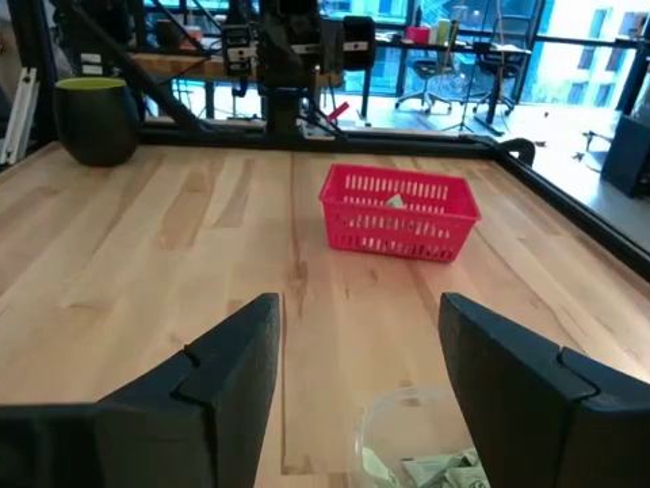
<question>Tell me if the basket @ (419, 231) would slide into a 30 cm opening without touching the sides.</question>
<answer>yes</answer>
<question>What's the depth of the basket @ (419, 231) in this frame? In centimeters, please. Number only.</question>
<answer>41.2</answer>
